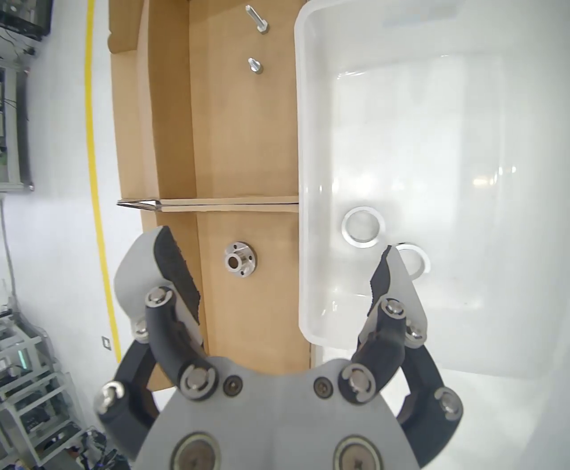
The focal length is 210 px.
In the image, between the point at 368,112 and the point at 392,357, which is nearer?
the point at 392,357

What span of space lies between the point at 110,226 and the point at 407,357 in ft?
6.511

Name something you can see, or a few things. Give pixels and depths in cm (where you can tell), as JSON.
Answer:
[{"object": "clear bin", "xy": [300, 132]}, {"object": "flanged hub", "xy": [238, 259], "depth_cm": 30.8}, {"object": "cardboard box", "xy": [241, 132], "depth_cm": 30.0}]

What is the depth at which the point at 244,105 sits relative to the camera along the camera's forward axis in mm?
291

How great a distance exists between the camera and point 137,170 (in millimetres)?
451

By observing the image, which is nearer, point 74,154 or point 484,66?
point 484,66

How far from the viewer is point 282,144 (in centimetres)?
27.8

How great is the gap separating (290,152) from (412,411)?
0.271 meters

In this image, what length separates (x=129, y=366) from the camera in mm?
72

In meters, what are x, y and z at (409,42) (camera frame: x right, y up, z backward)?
(0.129, 0.190, -0.192)

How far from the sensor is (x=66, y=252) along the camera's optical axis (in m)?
1.861

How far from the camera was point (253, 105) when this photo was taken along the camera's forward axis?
0.937 feet

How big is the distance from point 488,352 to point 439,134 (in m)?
0.213

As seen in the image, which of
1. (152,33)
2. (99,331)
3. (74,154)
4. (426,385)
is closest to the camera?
(426,385)

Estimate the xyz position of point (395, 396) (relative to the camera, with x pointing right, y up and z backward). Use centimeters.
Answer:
(16.0, -21.6, -27.7)

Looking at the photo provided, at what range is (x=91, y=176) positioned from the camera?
1.542m

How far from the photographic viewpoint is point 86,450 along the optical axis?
260.5cm

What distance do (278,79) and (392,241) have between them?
246mm
